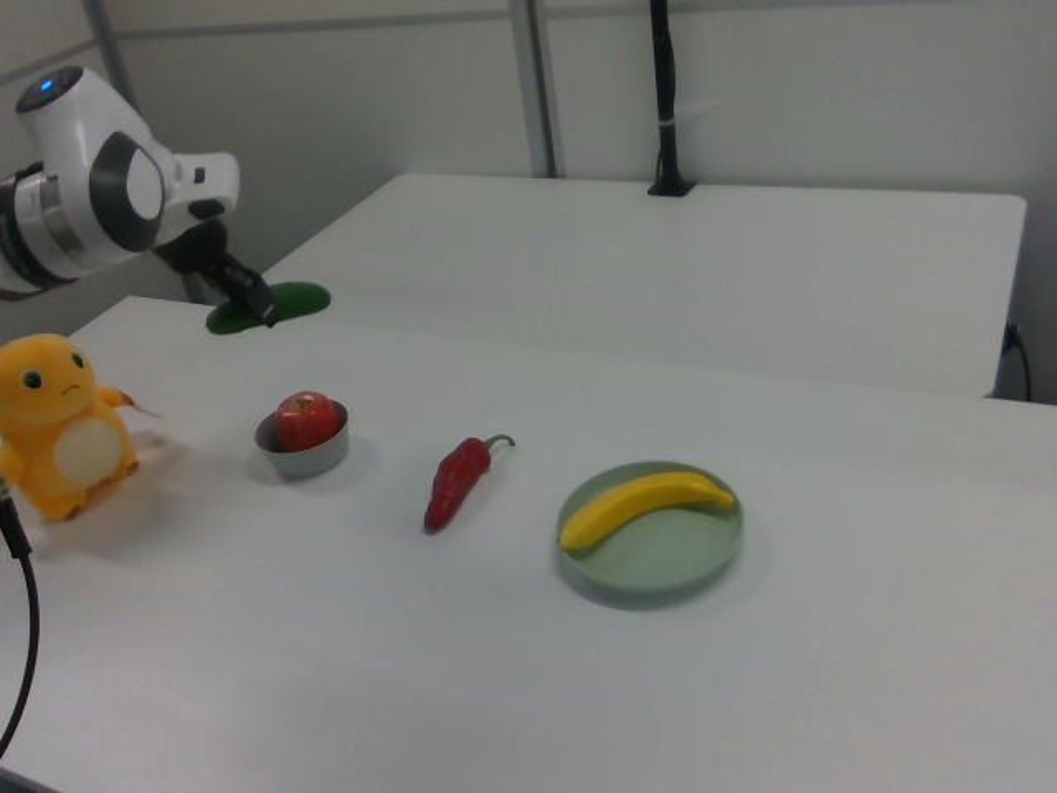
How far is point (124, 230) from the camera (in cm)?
87.7
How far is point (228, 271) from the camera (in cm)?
107.7
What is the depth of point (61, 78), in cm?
89.5
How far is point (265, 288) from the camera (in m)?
1.096
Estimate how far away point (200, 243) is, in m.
1.039
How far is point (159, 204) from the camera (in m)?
0.914
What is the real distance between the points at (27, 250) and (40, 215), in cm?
3.4
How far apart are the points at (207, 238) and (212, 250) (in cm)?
1.4
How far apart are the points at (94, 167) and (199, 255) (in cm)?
18.7
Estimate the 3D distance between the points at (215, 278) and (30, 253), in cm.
23.4
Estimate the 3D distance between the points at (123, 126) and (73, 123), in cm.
5.1
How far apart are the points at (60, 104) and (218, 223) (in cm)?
21.6
